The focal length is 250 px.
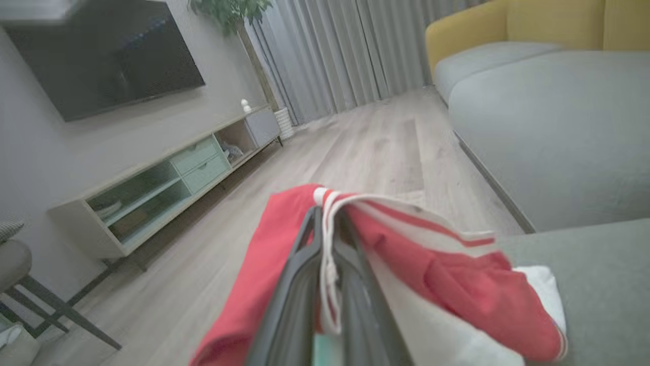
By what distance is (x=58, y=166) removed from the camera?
130.4 cm

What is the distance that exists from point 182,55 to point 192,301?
6.834ft

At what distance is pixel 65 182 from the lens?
1332 mm

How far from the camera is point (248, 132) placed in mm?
2373

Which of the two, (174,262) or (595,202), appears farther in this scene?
(174,262)

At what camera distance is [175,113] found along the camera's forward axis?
80.54 inches

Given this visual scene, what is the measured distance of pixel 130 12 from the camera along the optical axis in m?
1.707

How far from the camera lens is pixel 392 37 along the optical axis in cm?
300.9

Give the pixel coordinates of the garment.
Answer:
[431,265]

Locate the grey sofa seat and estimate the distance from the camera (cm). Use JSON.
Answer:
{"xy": [599, 274], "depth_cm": 21.5}

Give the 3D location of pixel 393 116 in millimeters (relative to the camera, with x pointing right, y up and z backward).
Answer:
(664, 776, -2411)

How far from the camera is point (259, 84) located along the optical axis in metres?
3.193

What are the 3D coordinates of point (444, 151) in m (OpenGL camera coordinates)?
(0.670, 0.251, -1.390)

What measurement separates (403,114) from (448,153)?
3.766 feet

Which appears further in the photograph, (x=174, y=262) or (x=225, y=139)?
(x=225, y=139)

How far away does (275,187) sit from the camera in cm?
180.2

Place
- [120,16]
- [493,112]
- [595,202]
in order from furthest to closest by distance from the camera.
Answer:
1. [120,16]
2. [493,112]
3. [595,202]

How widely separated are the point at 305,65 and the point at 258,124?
4.837ft

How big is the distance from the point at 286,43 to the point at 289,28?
192 mm
